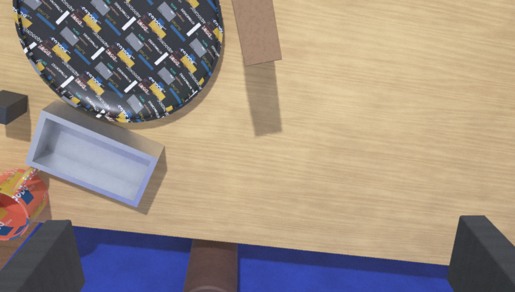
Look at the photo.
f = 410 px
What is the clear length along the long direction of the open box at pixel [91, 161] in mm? 134
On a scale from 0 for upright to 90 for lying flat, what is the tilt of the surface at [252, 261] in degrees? 0
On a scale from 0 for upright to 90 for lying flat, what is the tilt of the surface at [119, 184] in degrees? 0
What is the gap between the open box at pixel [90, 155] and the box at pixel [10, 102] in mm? 30
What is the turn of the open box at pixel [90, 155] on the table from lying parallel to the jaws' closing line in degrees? 28
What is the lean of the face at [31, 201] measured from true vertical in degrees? 1
